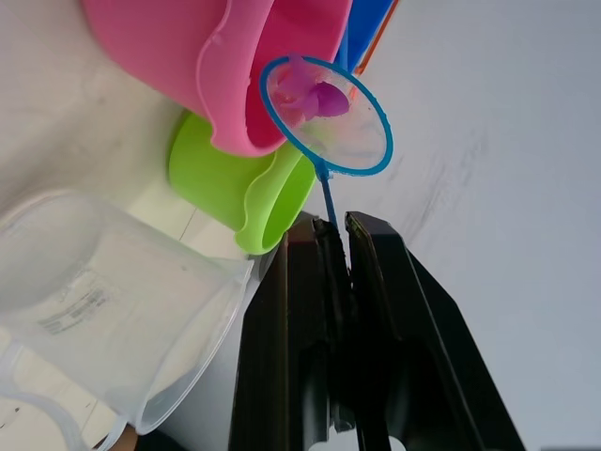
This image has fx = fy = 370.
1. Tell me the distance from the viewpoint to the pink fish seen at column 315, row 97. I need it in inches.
Depth: 7.1 in.
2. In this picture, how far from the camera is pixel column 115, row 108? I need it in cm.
Roughly 22.3 cm.
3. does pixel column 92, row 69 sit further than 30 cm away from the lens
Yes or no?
no
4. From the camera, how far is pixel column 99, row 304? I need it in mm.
191 mm from the camera.
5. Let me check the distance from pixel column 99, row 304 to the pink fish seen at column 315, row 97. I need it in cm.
My estimate is 15.2 cm.
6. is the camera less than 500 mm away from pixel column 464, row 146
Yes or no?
no
